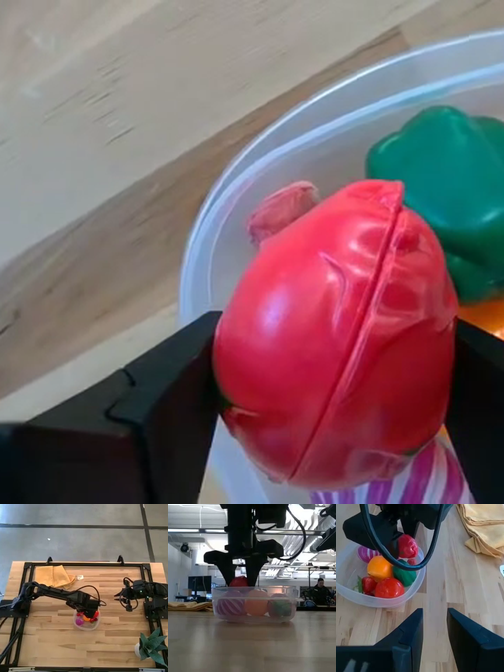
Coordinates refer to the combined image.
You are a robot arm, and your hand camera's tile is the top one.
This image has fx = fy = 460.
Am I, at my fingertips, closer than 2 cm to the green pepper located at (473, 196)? no
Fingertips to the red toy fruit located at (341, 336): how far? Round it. roughly 4 cm
